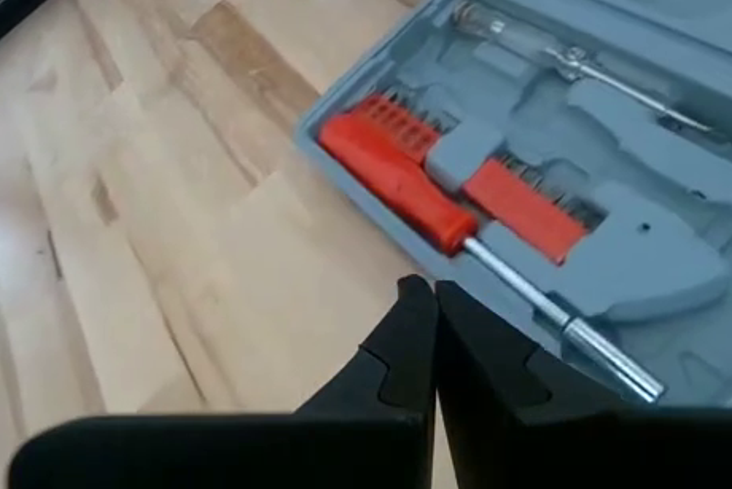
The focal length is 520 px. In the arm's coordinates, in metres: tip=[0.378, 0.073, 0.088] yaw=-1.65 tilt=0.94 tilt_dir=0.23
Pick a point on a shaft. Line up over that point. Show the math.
Shaft: at (584, 336)
Where the gripper would land: (520, 390)
Error right in the picture ≈ 0.026 m
Error up in the picture ≈ 0.013 m
Picture right, in the arm's axes = (cos(yaw), sin(yaw)) = (cos(-1.65), sin(-1.65)) = (-0.079, -0.997)
Picture up, in the arm's axes = (-sin(yaw), cos(yaw)) = (0.997, -0.079)
Move = error right × picture right + error up × picture up = 0.026 × (-0.079, -0.997) + 0.013 × (0.997, -0.079) = (0.011, -0.027) m
Goal = tip + move = (0.378, 0.073) + (0.011, -0.027) = (0.389, 0.046) m
Length of the move = √(0.011² + (-0.027)²) = 0.029 m
Already lined up (within 0.02 m)? 0.029 ≥ 0.02, so no
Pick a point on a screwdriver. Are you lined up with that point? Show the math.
Screwdriver: at (354, 139)
Where the gripper would land: (520, 390)
Error right in the picture ≈ -0.057 m
Error up in the picture ≈ 0.111 m
Picture right, in the arm's axes = (cos(yaw), sin(yaw)) = (cos(-1.65), sin(-1.65)) = (-0.079, -0.997)
Picture up, in the arm's axes = (-sin(yaw), cos(yaw)) = (0.997, -0.079)
Move = error right × picture right + error up × picture up = -0.057 × (-0.079, -0.997) + 0.111 × (0.997, -0.079) = (0.115, 0.048) m
Goal = tip + move = (0.378, 0.073) + (0.115, 0.048) = (0.493, 0.121) m
Length of the move = √(0.115² + 0.048²) = 0.125 m
Lined up (within 0.02 m)? 0.125 ≥ 0.02, so no
